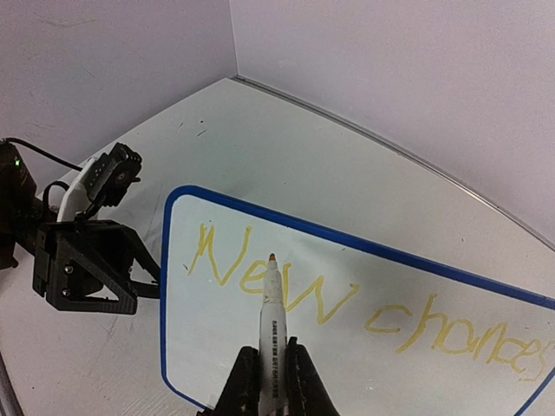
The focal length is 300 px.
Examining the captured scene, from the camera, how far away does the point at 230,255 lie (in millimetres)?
182

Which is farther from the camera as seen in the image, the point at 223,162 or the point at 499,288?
the point at 223,162

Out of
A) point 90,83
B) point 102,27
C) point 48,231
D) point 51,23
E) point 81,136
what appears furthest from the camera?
point 81,136

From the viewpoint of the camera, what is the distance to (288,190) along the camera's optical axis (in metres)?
0.450

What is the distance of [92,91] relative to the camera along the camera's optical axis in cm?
49.6

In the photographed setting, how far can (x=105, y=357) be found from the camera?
0.961 ft

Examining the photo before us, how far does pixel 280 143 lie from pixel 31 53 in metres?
0.497

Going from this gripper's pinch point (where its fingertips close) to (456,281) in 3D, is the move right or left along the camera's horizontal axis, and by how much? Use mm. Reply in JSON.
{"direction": "right", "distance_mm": 96}

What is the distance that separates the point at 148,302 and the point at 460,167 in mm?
534

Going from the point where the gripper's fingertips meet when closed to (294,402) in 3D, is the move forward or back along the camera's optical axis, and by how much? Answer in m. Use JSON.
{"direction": "back", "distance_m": 0.031}

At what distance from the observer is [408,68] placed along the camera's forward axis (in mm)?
421

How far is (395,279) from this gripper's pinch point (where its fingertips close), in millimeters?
84

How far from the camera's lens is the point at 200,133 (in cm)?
55.9

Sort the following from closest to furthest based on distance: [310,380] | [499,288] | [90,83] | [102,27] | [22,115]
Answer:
[310,380]
[499,288]
[22,115]
[102,27]
[90,83]

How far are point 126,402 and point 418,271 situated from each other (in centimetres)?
32.4

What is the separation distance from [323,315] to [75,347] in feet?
1.089

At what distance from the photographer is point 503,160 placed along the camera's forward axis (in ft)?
1.239

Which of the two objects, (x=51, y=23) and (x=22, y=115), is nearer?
(x=51, y=23)

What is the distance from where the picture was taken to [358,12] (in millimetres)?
416

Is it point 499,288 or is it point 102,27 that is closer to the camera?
point 499,288

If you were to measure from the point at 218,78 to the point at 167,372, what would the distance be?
0.697 metres

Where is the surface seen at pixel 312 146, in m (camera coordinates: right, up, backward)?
(0.072, 0.110, -0.513)

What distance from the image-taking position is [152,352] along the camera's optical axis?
0.985 feet

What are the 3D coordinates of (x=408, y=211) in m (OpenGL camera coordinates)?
(0.200, -0.003, -0.408)

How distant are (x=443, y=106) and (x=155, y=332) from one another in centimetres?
53.3

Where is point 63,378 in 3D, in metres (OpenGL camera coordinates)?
(-0.260, -0.211, -0.270)

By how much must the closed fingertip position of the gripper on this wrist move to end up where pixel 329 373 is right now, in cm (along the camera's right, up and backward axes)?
(3.6, -5.8, -8.3)
